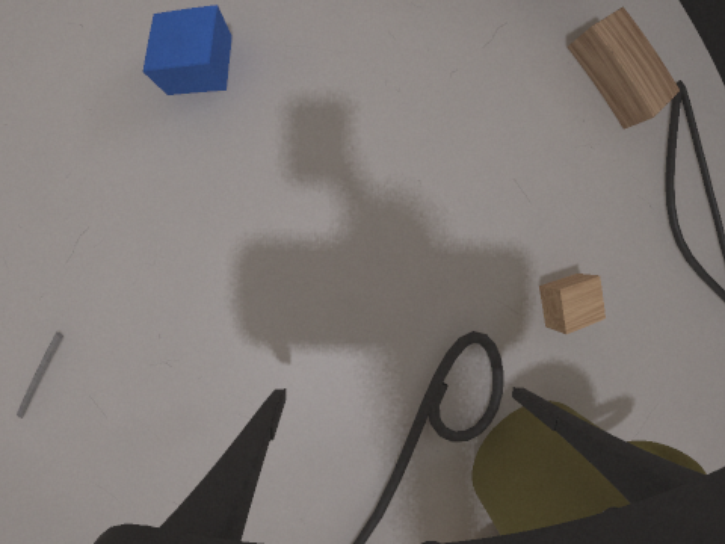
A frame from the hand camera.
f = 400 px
**Question:** Which sits closer to the camera, the block at (x=573, y=302) or the mug at (x=546, y=475), in this frame?
**Answer:** Pretty sure it's the mug.

**Question:** How far off is the point at (x=65, y=91) from whoever took this picture? Roughly is fine.
**Answer:** Approximately 17 cm.

**Question:** Estimate the distance between the camera and the point at (x=561, y=479). Roughly is fine.
**Answer:** Somewhere near 13 cm.

**Question:** Please report the distance between the lens and the point at (x=609, y=71). Roughly is fine.
**Answer:** 18 cm or so.

**Question:** camera to the point at (x=127, y=484) distance pls
Roughly is fine.
**Answer:** 18 cm.

**Question:** Give an estimate of the distance between the mug at (x=546, y=475) and the block at (x=573, y=302). Roughly is fine.
**Answer:** Close to 8 cm.

**Question:** How far away from the viewer does the point at (x=46, y=484) sit? Roughly is fine.
**Answer:** 18 cm or so.

**Question:** How far apart, point to point, are the point at (x=127, y=484) and the point at (x=609, y=71)? Roughly is fine.
**Answer:** That's roughly 37 cm.

